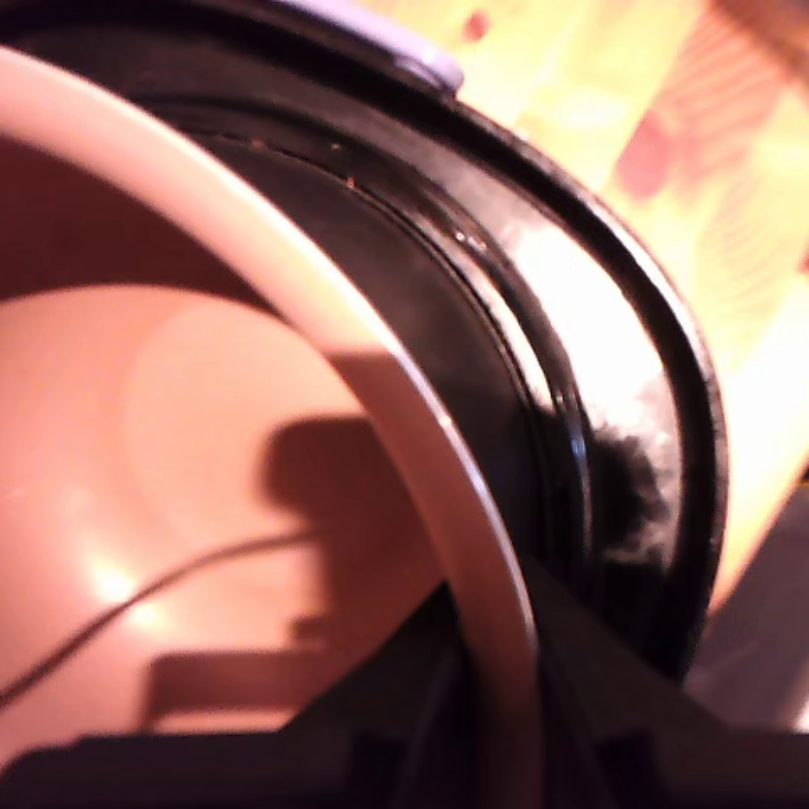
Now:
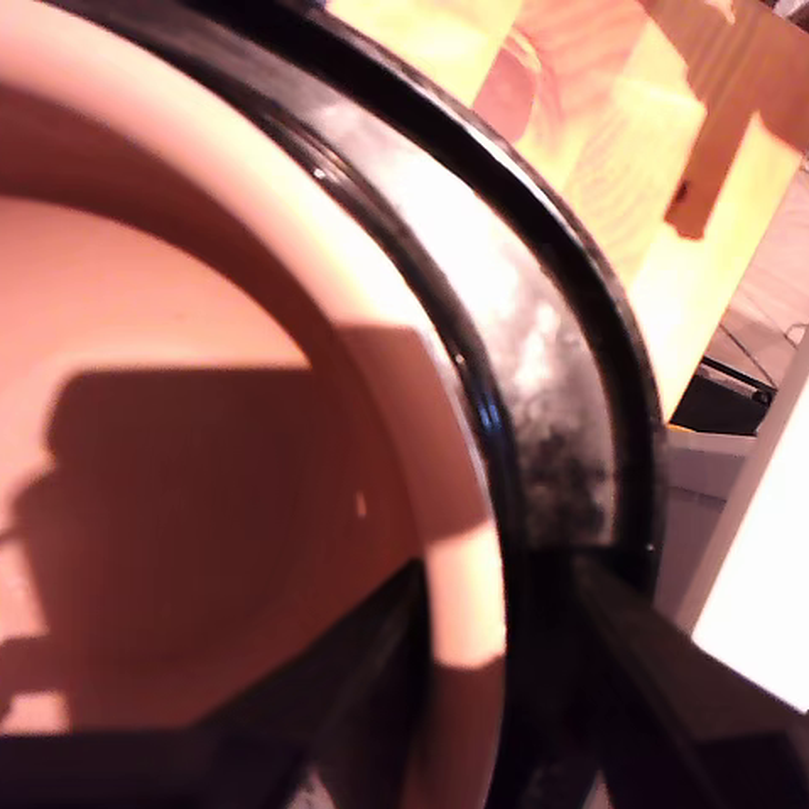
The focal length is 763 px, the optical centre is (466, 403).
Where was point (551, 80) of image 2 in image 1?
[689, 142]
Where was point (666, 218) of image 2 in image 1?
[802, 269]
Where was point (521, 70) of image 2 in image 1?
[660, 134]
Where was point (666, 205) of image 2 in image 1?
[802, 255]
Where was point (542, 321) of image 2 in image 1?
[626, 340]
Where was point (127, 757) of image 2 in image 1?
on the gripper
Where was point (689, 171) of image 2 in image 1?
out of view
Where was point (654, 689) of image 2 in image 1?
on the gripper
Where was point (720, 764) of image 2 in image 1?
on the gripper
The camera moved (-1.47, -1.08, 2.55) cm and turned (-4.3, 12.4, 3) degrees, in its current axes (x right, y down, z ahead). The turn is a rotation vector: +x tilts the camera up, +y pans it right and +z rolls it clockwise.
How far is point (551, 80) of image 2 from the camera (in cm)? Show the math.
Same point in image 1: (689, 142)
Lens distortion: small
With the camera's turn undone = (689, 142) rotated by (4.3, -12.4, -3) degrees = (507, 80)
Parallax in x = 507 - 551 = -44 px
Pixels from centre = 507 - 466 = 41 px
Depth = (focal length * move right - pixels from centre * move ahead) / parallax = (763 * (-1.47) - 41 * 2.55) / (-44) = (-1121.61 - 104.55) / (-44) = -1226.16 / (-44) = 27.9 cm
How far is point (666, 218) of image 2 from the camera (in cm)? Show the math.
Same point in image 1: (802, 269)
Lens distortion: small
With the camera's turn undone = (802, 269) rotated by (4.3, -12.4, -3) degrees = (615, 207)
Parallax in x = 615 - 666 = -51 px
Pixels from centre = 615 - 466 = 149 px
Depth = (focal length * move right - pixels from centre * move ahead) / parallax = (763 * (-1.47) - 149 * 2.55) / (-51) = (-1121.61 - 379.95) / (-51) = -1501.56 / (-51) = 29.4 cm
